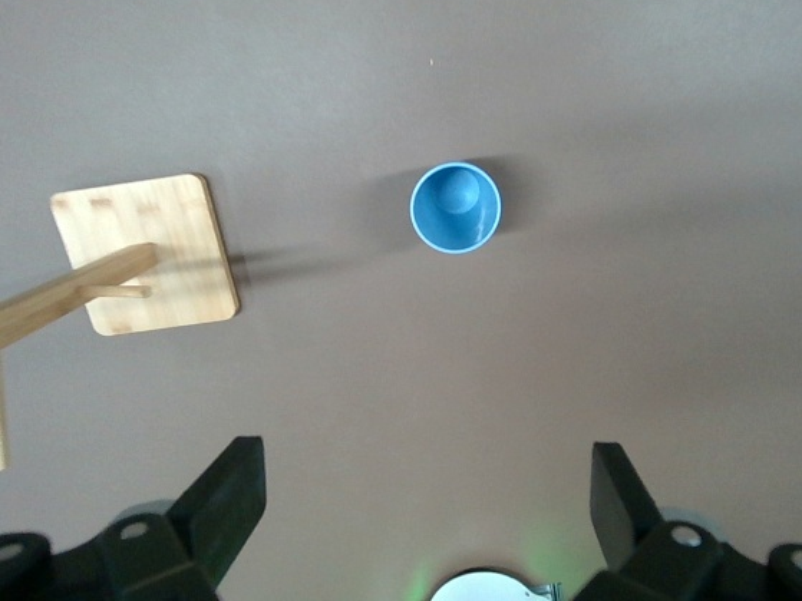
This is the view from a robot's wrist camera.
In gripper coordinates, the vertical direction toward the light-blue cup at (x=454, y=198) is up.
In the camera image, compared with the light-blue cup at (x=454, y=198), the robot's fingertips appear lower.
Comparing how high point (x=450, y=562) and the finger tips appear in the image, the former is lower.
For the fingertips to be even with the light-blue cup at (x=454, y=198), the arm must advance 42.0 centimeters.
